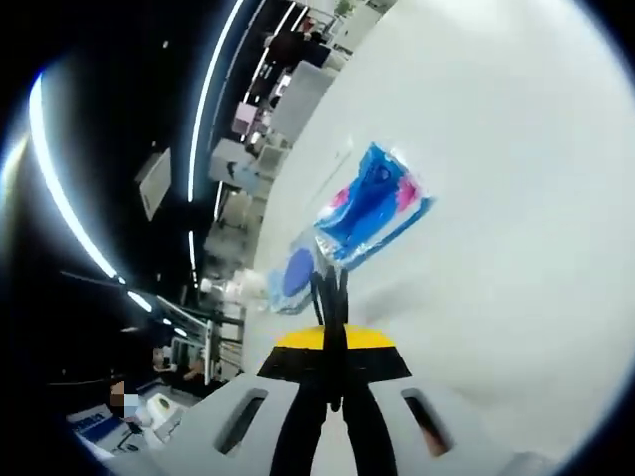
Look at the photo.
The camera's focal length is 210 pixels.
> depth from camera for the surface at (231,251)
519.6 centimeters
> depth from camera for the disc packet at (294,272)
36.0 centimeters
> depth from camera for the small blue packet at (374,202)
20.6 centimeters
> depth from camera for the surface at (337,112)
46.3 centimeters
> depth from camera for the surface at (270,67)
236.8 centimeters
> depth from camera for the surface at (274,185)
110.0 centimeters
